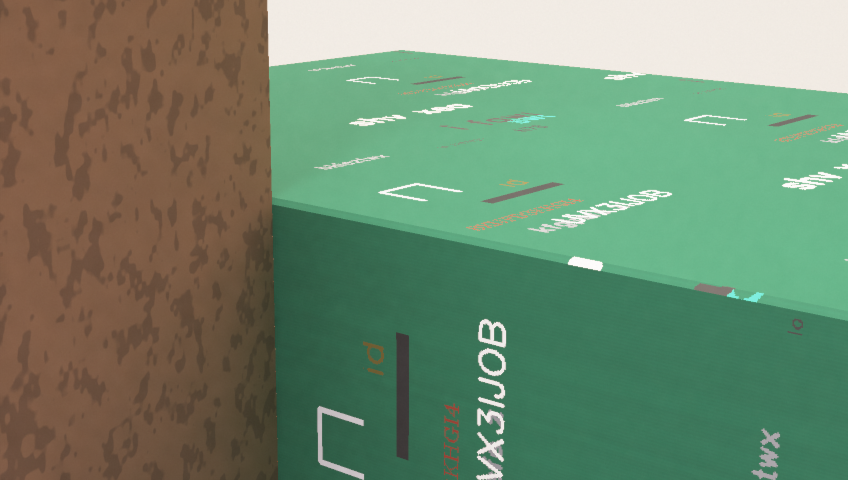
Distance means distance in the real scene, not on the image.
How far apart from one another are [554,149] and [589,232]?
0.195 feet

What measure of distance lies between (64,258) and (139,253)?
0.016 metres

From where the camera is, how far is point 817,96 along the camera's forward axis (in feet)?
0.988

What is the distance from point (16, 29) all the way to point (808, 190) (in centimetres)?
11.9

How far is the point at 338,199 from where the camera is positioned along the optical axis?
0.652 feet

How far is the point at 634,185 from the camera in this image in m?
0.209

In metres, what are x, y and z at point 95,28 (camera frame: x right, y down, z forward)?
(-0.035, -0.023, 0.152)

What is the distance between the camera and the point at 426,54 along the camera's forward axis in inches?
14.76

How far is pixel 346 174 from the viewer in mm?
216

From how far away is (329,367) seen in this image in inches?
7.78

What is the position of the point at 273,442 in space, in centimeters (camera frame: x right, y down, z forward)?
(-2.2, 3.0, 20.6)

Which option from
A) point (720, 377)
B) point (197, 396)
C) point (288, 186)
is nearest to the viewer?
point (720, 377)

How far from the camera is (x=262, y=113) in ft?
0.634

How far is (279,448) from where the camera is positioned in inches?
8.18

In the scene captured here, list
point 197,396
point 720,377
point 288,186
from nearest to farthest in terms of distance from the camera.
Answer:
point 720,377
point 197,396
point 288,186

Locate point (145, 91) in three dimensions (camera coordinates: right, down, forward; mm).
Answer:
(-32, -17, 163)

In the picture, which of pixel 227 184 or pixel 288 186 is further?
pixel 288 186

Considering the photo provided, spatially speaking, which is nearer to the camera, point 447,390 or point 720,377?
point 720,377

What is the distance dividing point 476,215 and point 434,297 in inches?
0.55

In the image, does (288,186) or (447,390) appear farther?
(288,186)

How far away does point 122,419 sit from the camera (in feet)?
0.538

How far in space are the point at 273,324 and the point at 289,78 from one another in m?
0.133

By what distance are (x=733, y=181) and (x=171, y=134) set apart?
0.088m
